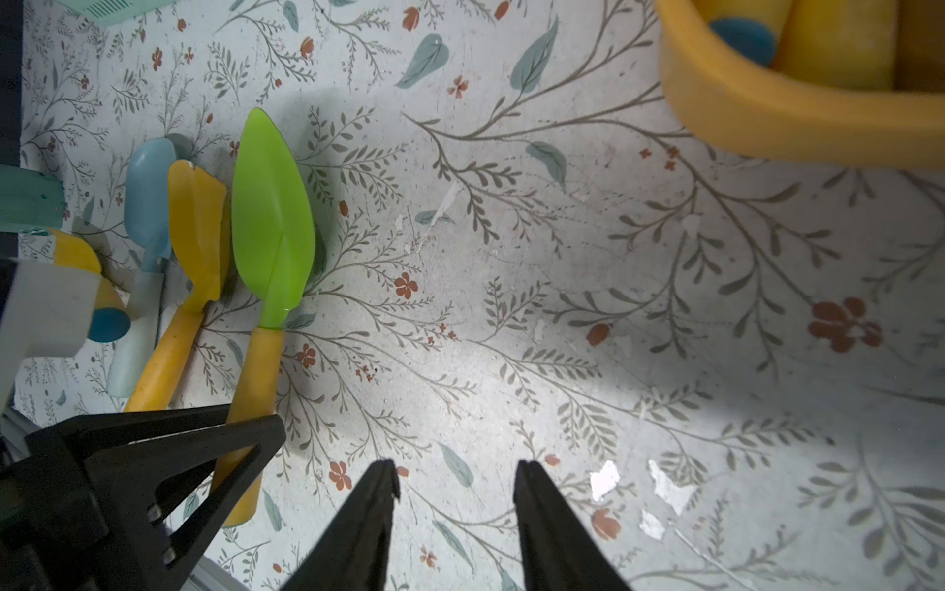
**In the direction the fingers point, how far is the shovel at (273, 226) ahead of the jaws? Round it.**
12 centimetres.

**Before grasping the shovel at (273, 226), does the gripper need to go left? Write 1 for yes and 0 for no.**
1

